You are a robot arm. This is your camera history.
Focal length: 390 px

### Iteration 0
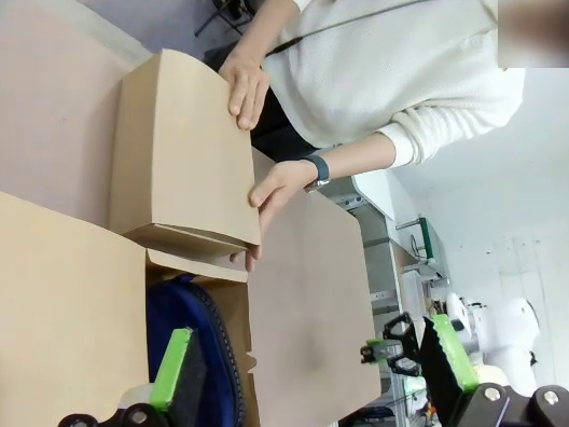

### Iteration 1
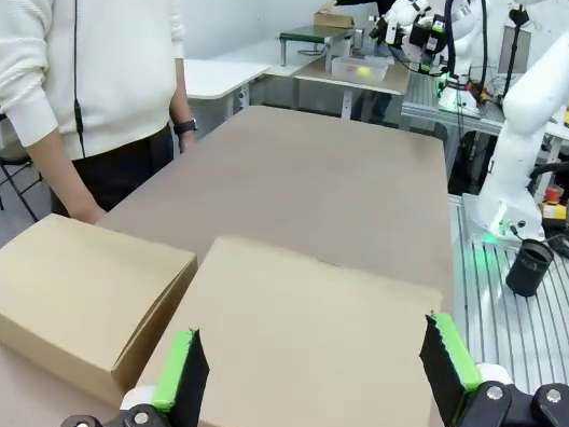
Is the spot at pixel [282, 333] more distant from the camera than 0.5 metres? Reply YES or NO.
NO

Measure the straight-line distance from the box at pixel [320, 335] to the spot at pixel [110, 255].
0.260 metres

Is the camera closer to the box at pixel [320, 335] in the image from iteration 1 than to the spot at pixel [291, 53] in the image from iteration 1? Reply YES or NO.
YES

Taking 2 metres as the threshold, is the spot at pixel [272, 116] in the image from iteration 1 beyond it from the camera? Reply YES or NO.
NO

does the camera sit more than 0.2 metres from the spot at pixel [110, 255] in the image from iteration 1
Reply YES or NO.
YES

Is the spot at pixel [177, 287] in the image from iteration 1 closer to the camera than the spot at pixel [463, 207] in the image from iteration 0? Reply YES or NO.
YES

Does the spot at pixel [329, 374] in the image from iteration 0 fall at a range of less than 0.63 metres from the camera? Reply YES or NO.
NO

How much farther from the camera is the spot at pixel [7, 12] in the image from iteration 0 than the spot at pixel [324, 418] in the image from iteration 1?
0.055 metres

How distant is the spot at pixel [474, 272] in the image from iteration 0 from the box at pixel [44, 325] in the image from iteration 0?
3.349 metres

